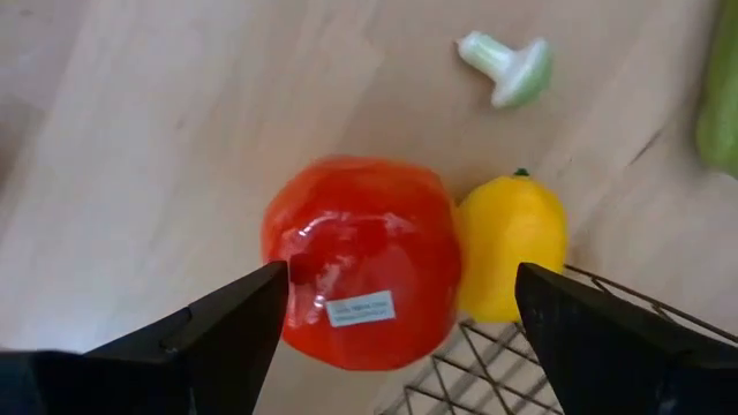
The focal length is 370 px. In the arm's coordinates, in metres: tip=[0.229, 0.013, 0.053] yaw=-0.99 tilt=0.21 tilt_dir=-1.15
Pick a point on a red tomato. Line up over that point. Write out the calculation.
Red tomato: pixel (358, 225)
Spot straight below the gripper: (393, 252)
Error right in the image ~ -0.011 m
Error up in the image ~ 0.009 m
Image right, in the arm's axes = (cos(yaw), sin(yaw)) = (cos(-0.99), sin(-0.99)) = (0.549, -0.836)
Image up, in the arm's axes = (-sin(yaw), cos(yaw)) = (0.836, 0.549)
Move = error right * image right + error up * image up = -0.011 * (0.549, -0.836) + 0.009 * (0.836, 0.549) = (0.001, 0.014) m
Goal = tip + move = (0.229, 0.013) + (0.001, 0.014) = (0.230, 0.027) m
Distance to move = sqrt(0.001**2 + 0.014**2) = 0.014 m
Already lined up (within 0.02 m)? 0.014 < 0.02, so yes
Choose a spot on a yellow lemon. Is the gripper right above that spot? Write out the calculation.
Yellow lemon: pixel (511, 211)
Spot straight below the gripper: (393, 252)
Error right in the image ~ 0.057 m
Error up in the image ~ 0.001 m
Image right, in the arm's axes = (cos(yaw), sin(yaw)) = (cos(-0.99), sin(-0.99)) = (0.549, -0.836)
Image up, in the arm's axes = (-sin(yaw), cos(yaw)) = (0.836, 0.549)
Move = error right * image right + error up * image up = 0.057 * (0.549, -0.836) + 0.001 * (0.836, 0.549) = (0.032, -0.047) m
Goal = tip + move = (0.229, 0.013) + (0.032, -0.047) = (0.261, -0.034) m
Distance to move = sqrt(0.032**2 + (-0.047)**2) = 0.057 m
Lined up (within 0.02 m)? 0.057 >= 0.02, so no
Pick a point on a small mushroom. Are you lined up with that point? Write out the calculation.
Small mushroom: pixel (519, 68)
Spot straight below the gripper: (393, 252)
Error right in the image ~ 0.060 m
Error up in the image ~ 0.056 m
Image right, in the arm's axes = (cos(yaw), sin(yaw)) = (cos(-0.99), sin(-0.99)) = (0.549, -0.836)
Image up, in the arm's axes = (-sin(yaw), cos(yaw)) = (0.836, 0.549)
Move = error right * image right + error up * image up = 0.060 * (0.549, -0.836) + 0.056 * (0.836, 0.549) = (0.080, -0.019) m
Goal = tip + move = (0.229, 0.013) + (0.080, -0.019) = (0.309, -0.006) m
Distance to move = sqrt(0.080**2 + (-0.019)**2) = 0.082 m
Lined up (within 0.02 m)? 0.082 >= 0.02, so no
